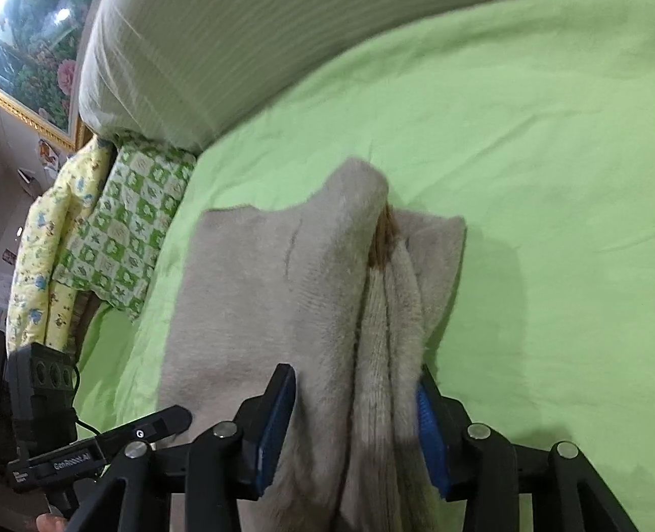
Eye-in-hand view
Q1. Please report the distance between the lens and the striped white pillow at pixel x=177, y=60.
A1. 26.8 cm

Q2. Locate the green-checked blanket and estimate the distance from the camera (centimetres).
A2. x=120, y=231, 47.4 cm

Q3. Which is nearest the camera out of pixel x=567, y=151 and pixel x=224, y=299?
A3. Pixel x=567, y=151

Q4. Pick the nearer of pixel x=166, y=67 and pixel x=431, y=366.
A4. Pixel x=431, y=366

